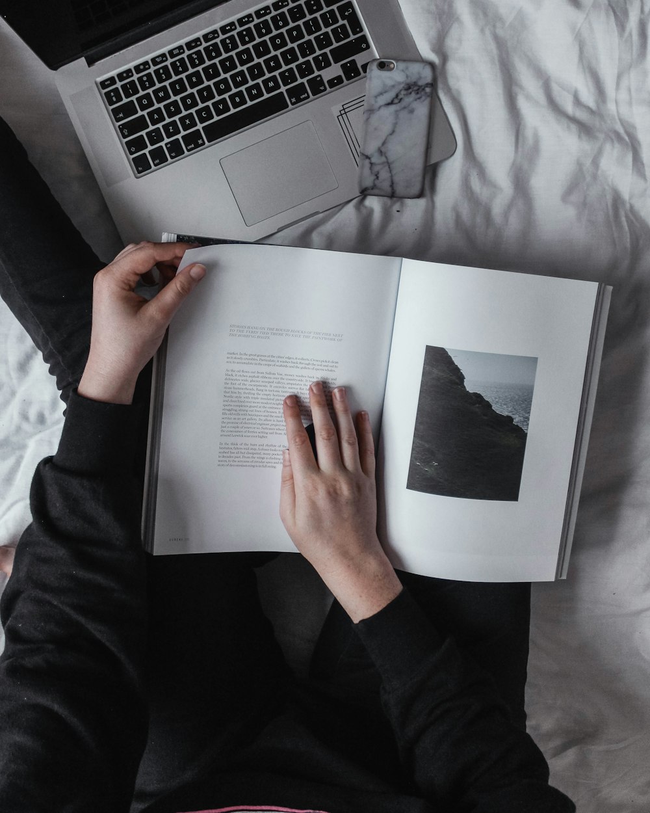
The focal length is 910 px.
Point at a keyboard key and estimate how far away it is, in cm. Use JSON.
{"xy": [246, 117], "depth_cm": 90.9}
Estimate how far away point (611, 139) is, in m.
0.949
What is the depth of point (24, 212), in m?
0.901
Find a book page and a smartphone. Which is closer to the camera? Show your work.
Book page: pixel (481, 421), depth ≈ 83.7 cm
Smartphone: pixel (396, 129), depth ≈ 92.3 cm
Depths: 83.7 < 92.3
Answer: book page
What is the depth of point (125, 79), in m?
0.902
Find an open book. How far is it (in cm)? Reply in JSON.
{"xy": [416, 384], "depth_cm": 83.7}
